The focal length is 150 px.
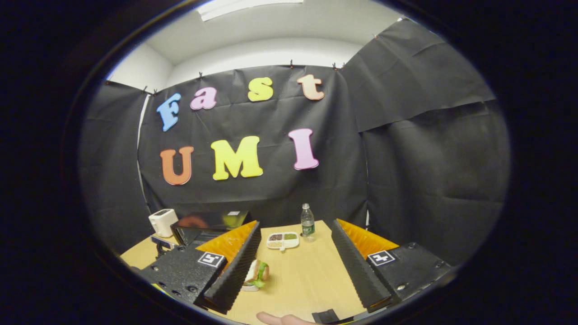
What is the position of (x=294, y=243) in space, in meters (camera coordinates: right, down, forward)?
(0.017, 0.418, 0.591)

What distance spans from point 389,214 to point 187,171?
1.36 meters

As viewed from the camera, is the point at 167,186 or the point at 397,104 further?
the point at 167,186

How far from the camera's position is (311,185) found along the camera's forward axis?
0.95 meters

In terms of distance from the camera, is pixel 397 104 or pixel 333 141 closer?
pixel 397 104

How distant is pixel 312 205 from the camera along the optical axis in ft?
3.12

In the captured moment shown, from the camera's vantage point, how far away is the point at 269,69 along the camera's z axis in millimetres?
922

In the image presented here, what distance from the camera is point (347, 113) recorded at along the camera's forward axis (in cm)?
95.0

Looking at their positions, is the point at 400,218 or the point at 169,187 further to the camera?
the point at 169,187

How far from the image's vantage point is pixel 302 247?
1.867ft

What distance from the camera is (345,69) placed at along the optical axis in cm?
89.3

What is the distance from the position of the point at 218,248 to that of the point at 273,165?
86.1 centimetres

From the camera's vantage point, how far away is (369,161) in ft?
2.94

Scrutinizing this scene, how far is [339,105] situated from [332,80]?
0.886ft

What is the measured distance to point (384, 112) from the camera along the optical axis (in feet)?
2.07

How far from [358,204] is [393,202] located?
0.33m

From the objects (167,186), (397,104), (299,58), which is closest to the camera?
(397,104)

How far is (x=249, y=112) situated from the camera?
92.0 cm

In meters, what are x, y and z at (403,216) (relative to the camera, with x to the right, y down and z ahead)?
(0.598, 0.308, 0.550)

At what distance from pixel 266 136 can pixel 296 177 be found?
0.36 m

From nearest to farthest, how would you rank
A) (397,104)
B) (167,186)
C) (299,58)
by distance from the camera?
1. (397,104)
2. (167,186)
3. (299,58)

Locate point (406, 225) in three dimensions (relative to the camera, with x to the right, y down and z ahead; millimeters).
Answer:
(606, 363, 516)

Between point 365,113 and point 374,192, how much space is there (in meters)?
0.60
